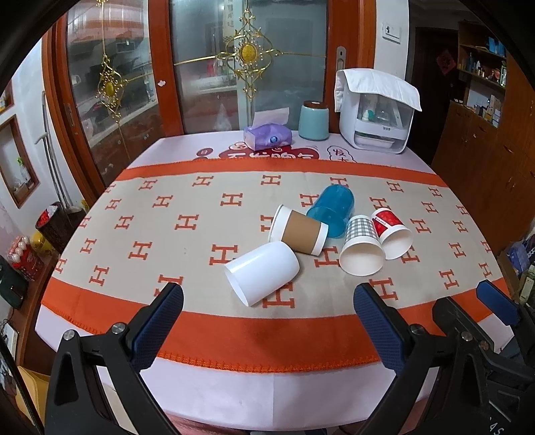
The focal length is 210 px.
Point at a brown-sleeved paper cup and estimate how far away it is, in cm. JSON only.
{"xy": [299, 234], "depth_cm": 29.6}
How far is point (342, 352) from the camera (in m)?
0.220
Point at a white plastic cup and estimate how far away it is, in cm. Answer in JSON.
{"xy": [262, 272], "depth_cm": 25.5}
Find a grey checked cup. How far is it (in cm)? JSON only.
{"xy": [361, 249], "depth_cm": 28.9}
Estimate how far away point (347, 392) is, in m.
0.180
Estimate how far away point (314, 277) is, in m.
0.304
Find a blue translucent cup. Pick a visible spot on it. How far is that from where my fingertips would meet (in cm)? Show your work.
Where the fingertips would meet: pixel (265, 280), depth ≈ 13.1 cm
Blue translucent cup: pixel (330, 210), depth ≈ 32.4 cm
Ahead = object depth − fingertip depth = 32.4 − 13.1 = 19.3 cm
Right of the fingertips ≈ 10.5 cm
Down from the fingertips ≈ -6.2 cm
Straight-line distance = √(ahead² + right² + down²) = √(19.3² + 10.5² + (-6.2)²) = 22.8 cm
